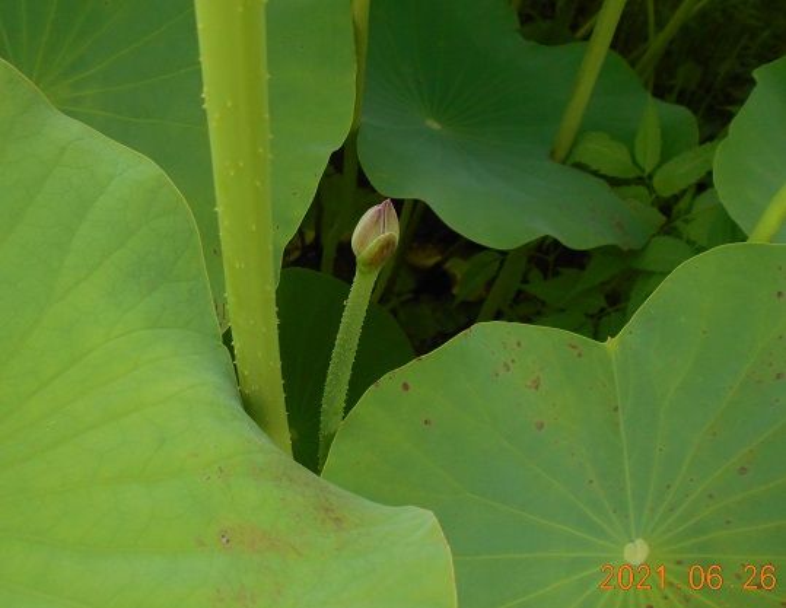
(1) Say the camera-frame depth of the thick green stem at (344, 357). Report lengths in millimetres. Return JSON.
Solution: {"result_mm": 983}
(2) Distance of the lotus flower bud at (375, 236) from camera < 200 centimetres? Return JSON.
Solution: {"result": true}
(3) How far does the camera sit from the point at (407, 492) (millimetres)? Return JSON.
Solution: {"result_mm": 1018}
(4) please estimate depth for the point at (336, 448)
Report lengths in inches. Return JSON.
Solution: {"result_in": 40.3}
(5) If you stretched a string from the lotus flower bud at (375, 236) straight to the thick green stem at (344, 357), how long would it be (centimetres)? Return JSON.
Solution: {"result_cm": 10.5}
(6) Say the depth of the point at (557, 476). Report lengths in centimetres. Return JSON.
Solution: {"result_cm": 102.2}
